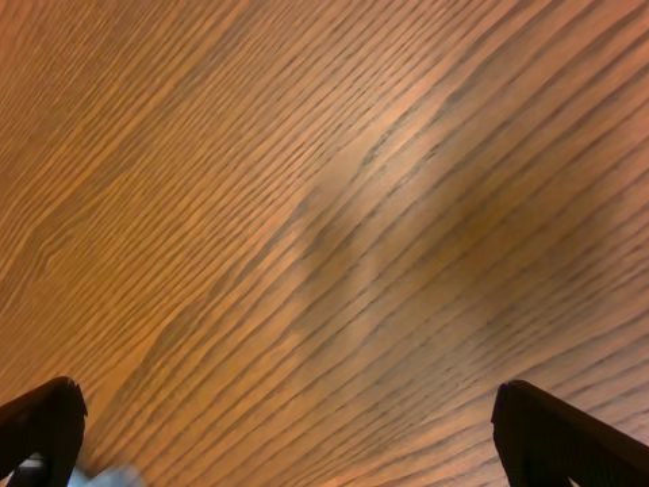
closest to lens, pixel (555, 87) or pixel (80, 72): pixel (555, 87)
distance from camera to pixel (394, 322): 21.2 cm
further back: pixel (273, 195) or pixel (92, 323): pixel (92, 323)
